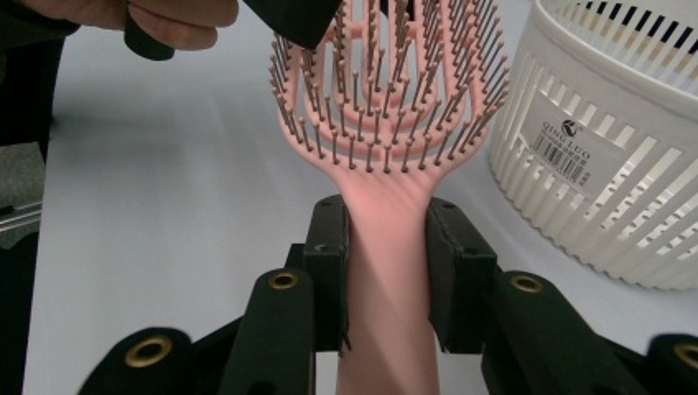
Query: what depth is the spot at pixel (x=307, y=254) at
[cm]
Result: 7.2 centimetres.
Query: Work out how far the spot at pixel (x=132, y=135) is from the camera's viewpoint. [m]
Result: About 0.265 metres.
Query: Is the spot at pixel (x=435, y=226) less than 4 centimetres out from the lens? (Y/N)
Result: N
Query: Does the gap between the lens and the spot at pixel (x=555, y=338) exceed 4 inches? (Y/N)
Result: N
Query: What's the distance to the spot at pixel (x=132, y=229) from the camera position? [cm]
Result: Roughly 21.0 centimetres.
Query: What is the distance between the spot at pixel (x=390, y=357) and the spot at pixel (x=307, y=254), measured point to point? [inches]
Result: Roughly 1.2 inches in a straight line.
